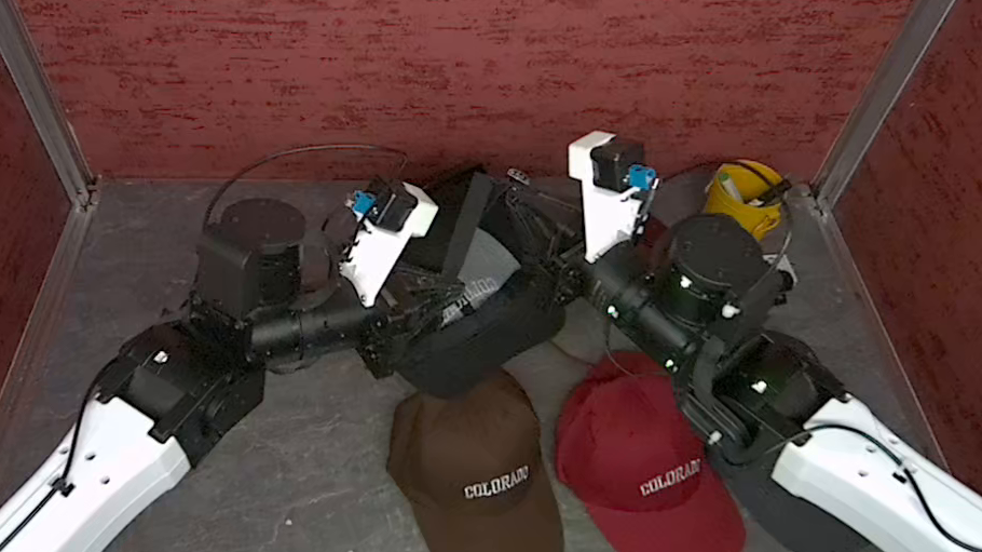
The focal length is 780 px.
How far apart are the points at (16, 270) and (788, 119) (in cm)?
114.0
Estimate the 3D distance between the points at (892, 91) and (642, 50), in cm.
36.4
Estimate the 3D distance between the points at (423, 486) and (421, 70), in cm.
56.5
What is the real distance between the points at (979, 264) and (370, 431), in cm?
76.4
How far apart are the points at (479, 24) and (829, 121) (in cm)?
56.6
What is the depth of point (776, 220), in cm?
108.3
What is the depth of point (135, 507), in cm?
47.6
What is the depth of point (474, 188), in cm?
63.8
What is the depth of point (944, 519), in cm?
45.4
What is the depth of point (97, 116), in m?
1.173
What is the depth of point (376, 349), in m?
0.590
